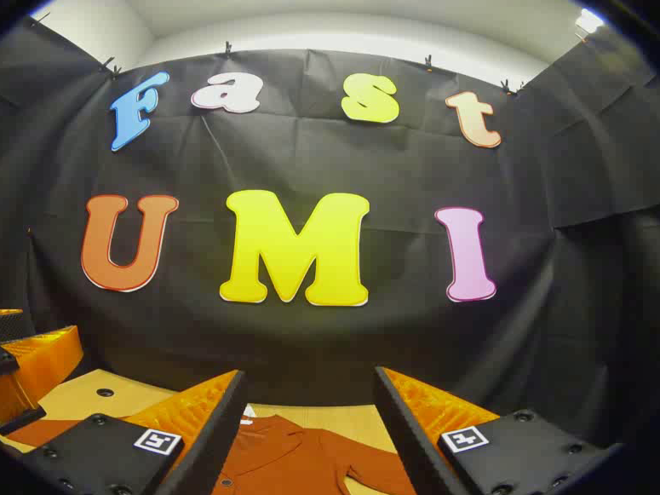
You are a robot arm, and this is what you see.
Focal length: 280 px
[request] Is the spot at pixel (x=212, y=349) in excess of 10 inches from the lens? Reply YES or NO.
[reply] YES
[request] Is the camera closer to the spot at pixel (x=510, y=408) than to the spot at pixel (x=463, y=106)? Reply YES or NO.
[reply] YES
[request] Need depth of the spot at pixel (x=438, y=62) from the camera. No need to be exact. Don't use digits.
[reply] thirty-five inches
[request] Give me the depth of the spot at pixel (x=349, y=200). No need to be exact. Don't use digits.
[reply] twenty-seven inches
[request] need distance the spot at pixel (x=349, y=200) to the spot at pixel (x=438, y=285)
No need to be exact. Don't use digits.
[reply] fourteen inches
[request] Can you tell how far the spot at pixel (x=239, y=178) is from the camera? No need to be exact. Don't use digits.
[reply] twenty-six inches
